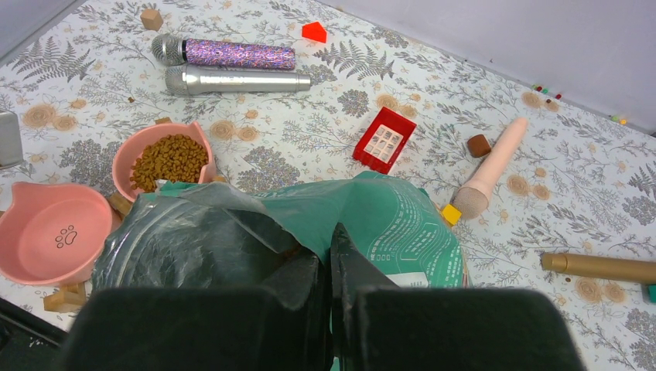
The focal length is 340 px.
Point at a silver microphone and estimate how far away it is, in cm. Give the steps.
Position in the image: (192, 80)
Endpoints: (165, 79), (310, 79)
Apparent size = 310 − 165 = 145 px
True size ≈ 23.3 cm
Depth = focal length × true size ÷ apparent size = 340 × 23.3 ÷ 145 = 54.6 cm
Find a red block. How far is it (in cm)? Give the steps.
Position in the image: (312, 31)
Endpoints: (302, 27), (326, 33)
Apparent size = √((326 − 302)² + (33 − 27)²) = 25 px
True size ≈ 4.7 cm
Depth = focal length × true size ÷ apparent size = 340 × 4.7 ÷ 25 = 63.9 cm
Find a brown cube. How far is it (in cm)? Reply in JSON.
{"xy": [151, 17], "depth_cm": 59.8}
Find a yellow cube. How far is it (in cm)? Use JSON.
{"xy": [452, 214], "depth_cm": 49.1}
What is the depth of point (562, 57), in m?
0.614
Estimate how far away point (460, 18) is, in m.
0.626
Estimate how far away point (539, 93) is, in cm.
65.5
